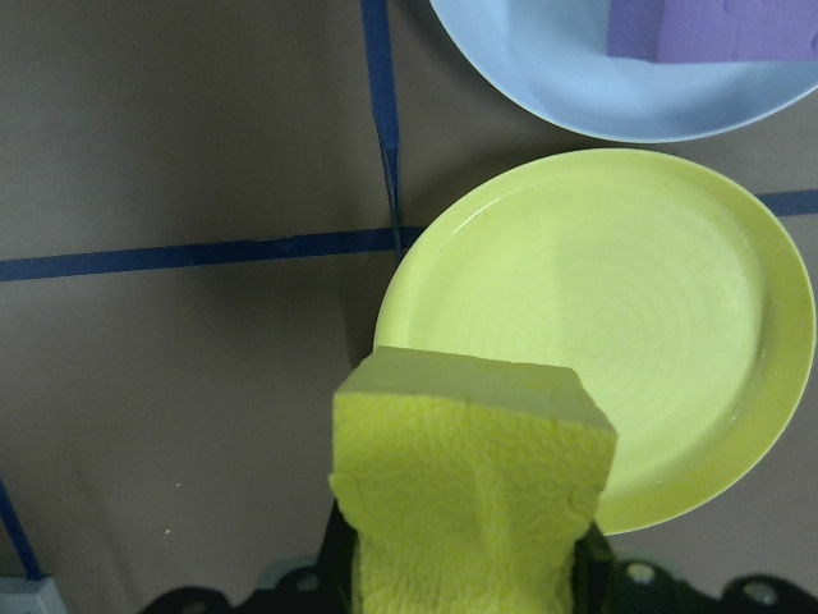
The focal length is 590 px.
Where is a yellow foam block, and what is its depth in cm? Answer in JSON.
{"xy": [473, 461], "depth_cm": 12.0}
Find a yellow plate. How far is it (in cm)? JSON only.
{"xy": [626, 267], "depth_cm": 26.0}
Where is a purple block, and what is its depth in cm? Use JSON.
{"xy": [655, 31], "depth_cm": 18.5}
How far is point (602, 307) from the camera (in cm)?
26.7
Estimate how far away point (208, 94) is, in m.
0.250
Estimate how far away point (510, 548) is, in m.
0.124
